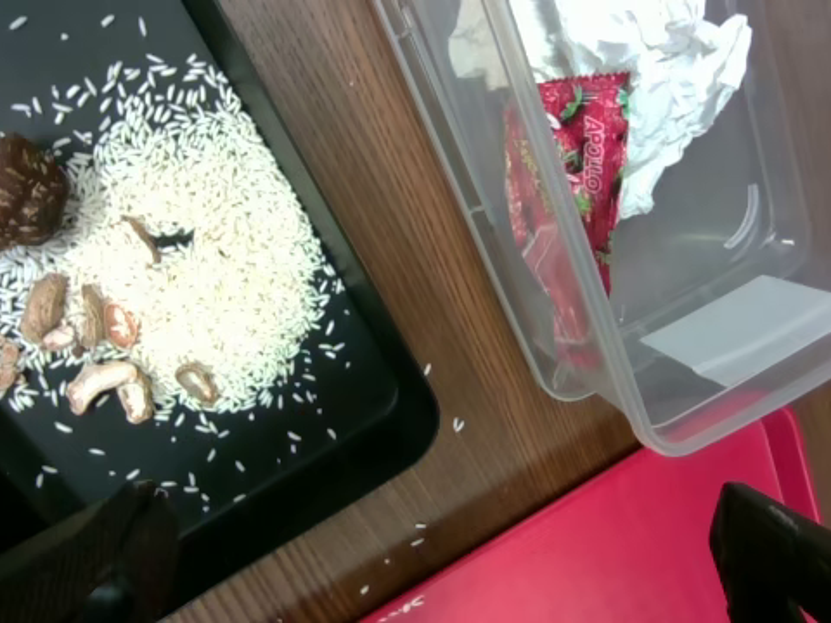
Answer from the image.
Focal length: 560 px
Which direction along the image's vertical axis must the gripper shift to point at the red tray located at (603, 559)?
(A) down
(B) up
A

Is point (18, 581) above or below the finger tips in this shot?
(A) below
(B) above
A

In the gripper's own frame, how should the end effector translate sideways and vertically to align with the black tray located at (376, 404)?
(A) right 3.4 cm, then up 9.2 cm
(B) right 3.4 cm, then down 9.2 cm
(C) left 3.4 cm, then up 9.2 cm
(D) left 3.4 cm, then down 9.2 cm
D

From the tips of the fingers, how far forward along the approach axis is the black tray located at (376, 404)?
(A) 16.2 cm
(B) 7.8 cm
A

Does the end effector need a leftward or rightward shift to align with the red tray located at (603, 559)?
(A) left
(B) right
B

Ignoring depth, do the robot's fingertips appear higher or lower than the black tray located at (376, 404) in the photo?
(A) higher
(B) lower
B

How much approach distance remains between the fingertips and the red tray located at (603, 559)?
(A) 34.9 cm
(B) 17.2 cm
B

